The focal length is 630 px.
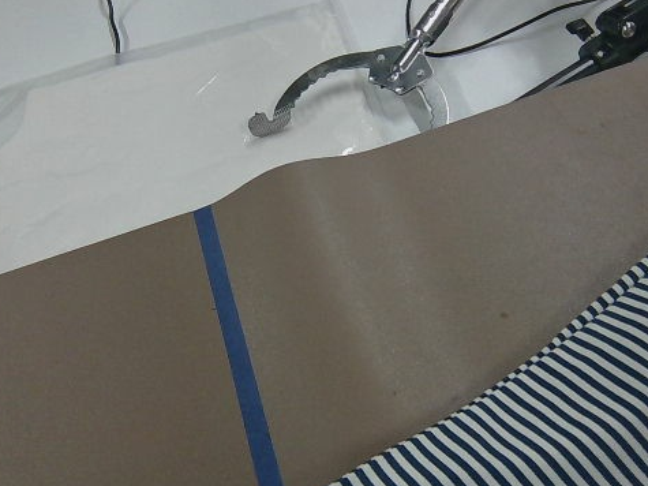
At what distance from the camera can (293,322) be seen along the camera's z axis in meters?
0.300

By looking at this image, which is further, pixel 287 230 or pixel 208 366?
pixel 287 230

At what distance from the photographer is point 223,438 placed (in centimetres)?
27.5

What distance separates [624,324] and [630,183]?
0.292 feet

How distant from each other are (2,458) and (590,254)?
0.937 ft

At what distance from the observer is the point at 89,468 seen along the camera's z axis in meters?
0.276

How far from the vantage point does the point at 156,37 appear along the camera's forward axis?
1.958ft

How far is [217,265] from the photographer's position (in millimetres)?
323

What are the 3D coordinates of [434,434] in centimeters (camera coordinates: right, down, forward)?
(4.4, 7.6, 25.0)

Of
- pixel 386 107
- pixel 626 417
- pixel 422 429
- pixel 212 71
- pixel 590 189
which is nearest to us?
pixel 626 417

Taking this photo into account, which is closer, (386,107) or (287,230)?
(287,230)

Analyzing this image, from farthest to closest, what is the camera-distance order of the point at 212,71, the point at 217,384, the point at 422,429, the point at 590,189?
1. the point at 212,71
2. the point at 590,189
3. the point at 217,384
4. the point at 422,429

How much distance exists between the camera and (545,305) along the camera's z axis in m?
0.286

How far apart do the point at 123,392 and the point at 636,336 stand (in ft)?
0.736

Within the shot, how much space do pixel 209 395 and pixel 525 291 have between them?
0.152m

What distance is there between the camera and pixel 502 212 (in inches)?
12.41

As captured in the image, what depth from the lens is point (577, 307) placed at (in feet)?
0.930

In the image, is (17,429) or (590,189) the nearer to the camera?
(17,429)

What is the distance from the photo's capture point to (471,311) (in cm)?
29.0

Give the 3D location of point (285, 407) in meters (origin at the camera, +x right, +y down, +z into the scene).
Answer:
(-0.017, 0.073, 0.278)

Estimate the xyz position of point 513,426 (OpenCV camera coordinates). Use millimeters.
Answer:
(74, 71, 244)

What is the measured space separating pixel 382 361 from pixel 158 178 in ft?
0.936
